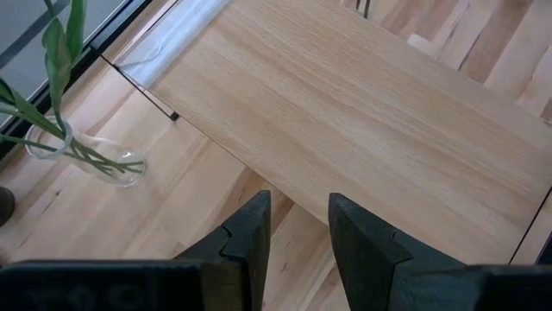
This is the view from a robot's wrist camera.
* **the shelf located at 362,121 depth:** 26.3 centimeters
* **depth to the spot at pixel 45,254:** 38.9 centimeters
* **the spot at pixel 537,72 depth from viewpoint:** 42.3 centimeters
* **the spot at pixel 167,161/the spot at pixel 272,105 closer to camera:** the spot at pixel 272,105
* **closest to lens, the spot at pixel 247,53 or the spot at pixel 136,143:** the spot at pixel 247,53
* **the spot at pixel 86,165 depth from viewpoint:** 34.5 centimeters
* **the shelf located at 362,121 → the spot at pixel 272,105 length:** 8.7 centimeters
